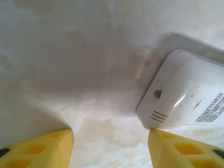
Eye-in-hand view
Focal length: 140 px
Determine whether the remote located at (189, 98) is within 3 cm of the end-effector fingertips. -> No.
